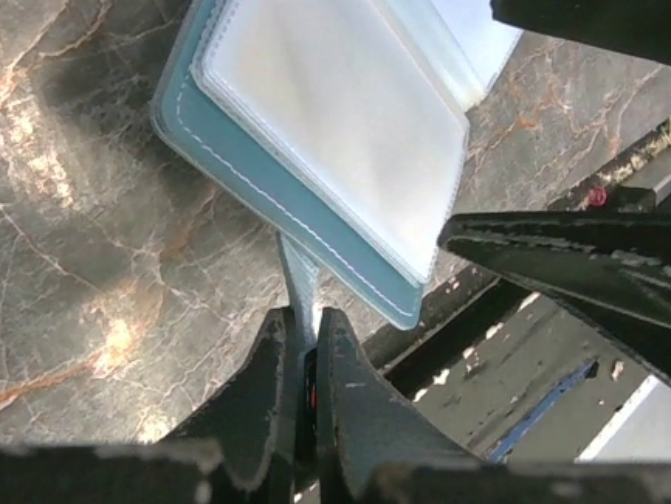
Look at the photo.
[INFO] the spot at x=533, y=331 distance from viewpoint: 0.295 metres.
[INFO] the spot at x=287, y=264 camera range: 0.153 metres.
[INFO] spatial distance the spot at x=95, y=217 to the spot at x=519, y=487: 0.136 metres.
